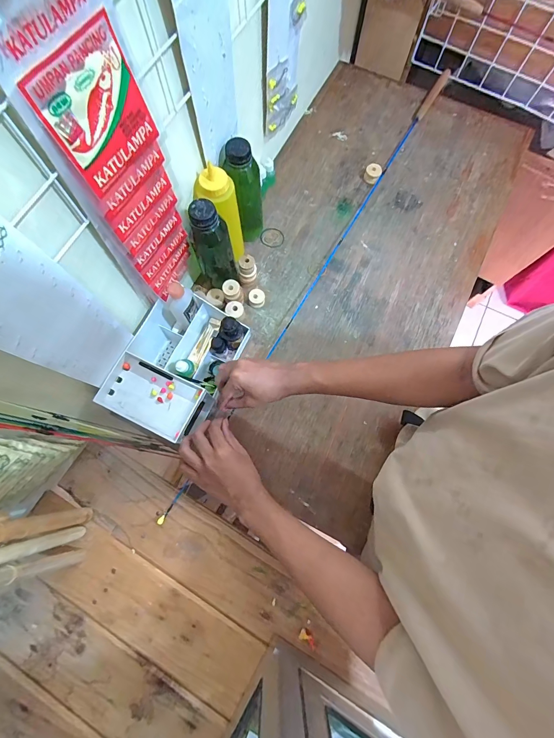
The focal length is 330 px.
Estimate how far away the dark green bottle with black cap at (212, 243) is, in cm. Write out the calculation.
Edges: (200, 198), (221, 288)
Physical size ≈ 15.7 cm
Size in the image = √((221 − 200)² + (288 − 198)²) = 92 px
Depth = focal length × physical size / size in the image = 330 × 15.7 / 92 = 56.3 cm
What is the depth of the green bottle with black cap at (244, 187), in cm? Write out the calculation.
Edges: (229, 139), (260, 236)
Physical size ≈ 18.3 cm
Size in the image = √((260 − 229)² + (236 − 139)²) = 102 px
Depth = focal length × physical size / size in the image = 330 × 18.3 / 102 = 59.2 cm
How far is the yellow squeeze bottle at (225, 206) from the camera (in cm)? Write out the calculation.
Edges: (196, 179), (244, 252)
Physical size ≈ 15.4 cm
Size in the image = √((244 − 196)² + (252 − 179)²) = 87 px
Depth = focal length × physical size / size in the image = 330 × 15.4 / 87 = 58.4 cm
